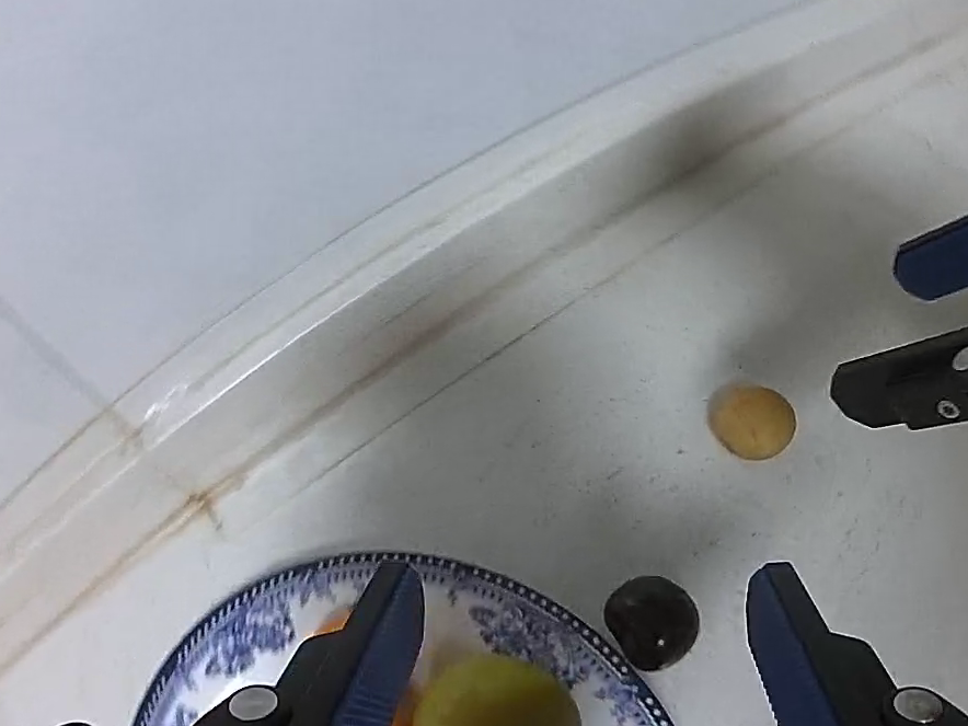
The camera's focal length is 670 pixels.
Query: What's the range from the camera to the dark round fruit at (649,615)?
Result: 0.200 m
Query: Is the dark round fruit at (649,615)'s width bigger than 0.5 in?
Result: yes
